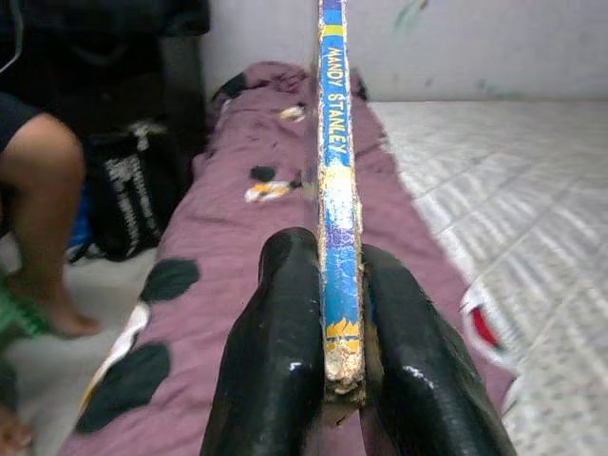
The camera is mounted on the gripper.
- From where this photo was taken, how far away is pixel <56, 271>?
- Roughly 831 millimeters from the viewpoint.
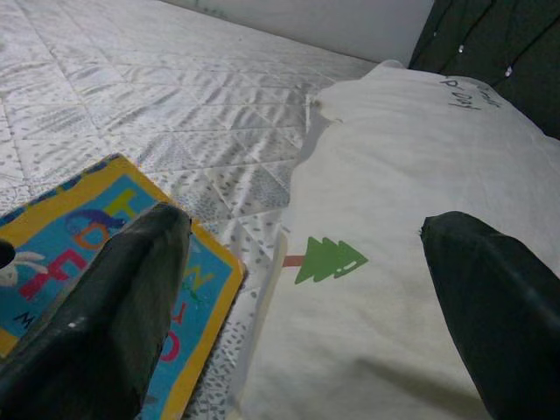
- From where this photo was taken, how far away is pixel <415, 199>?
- Roughly 253 millimeters from the viewpoint.
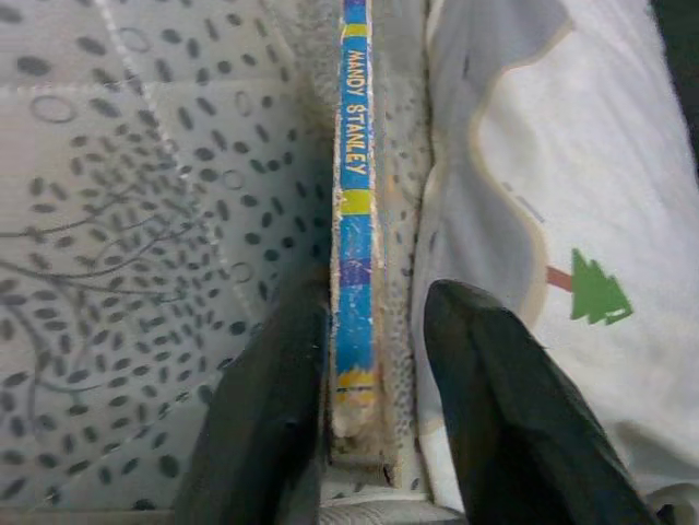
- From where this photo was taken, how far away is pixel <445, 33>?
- Roughly 378 millimeters from the viewpoint.
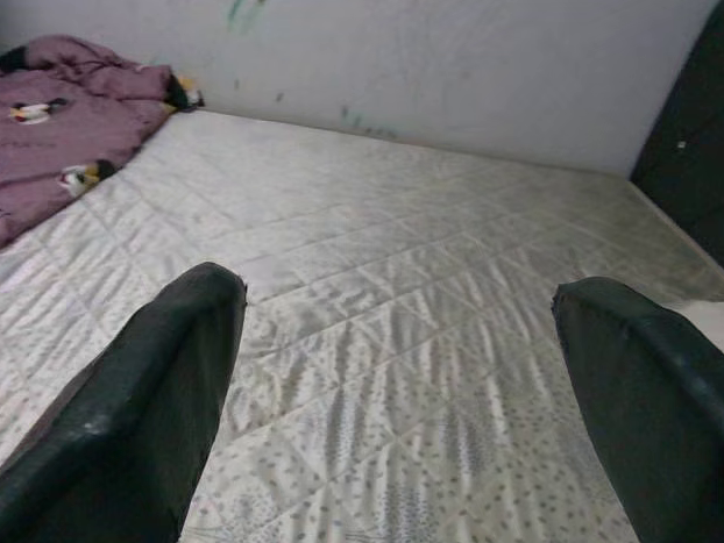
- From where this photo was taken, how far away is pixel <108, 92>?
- Roughly 1179 millimeters from the viewpoint.
